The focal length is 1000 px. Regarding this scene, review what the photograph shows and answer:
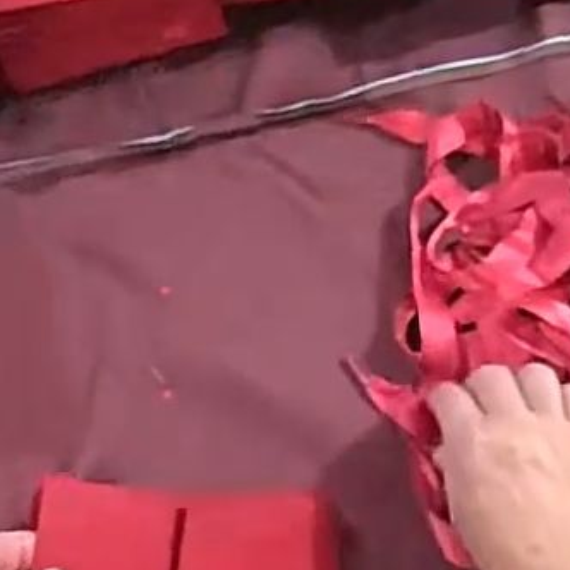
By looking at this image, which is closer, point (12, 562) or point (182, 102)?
point (12, 562)

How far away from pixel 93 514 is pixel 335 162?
0.272 metres

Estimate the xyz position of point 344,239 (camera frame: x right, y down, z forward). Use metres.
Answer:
(0.035, -0.028, 0.609)

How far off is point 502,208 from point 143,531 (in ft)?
0.961

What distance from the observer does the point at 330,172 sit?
2.022 ft

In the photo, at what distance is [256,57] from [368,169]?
0.327ft

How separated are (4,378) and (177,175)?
0.158 metres

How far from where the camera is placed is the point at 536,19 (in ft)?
2.203

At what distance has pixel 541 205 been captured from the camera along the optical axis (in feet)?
1.976

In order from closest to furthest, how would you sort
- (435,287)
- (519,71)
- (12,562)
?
(12,562)
(435,287)
(519,71)

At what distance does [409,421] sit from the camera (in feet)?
1.869

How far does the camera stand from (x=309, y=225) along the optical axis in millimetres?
608

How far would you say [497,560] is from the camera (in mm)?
484

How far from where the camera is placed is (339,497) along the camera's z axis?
1.823 ft

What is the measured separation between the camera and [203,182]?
598 mm

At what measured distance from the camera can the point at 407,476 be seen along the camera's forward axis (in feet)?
1.842

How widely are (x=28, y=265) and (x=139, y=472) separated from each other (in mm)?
132

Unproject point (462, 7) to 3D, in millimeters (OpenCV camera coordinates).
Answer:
(114, -179, 654)

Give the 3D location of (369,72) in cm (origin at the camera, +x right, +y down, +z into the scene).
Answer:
(5.3, -13.4, 63.3)

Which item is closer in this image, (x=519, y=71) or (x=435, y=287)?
(x=435, y=287)

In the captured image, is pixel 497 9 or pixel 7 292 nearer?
pixel 7 292

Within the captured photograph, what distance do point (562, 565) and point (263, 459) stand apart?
0.580 feet

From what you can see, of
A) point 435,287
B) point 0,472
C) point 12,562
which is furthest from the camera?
point 435,287
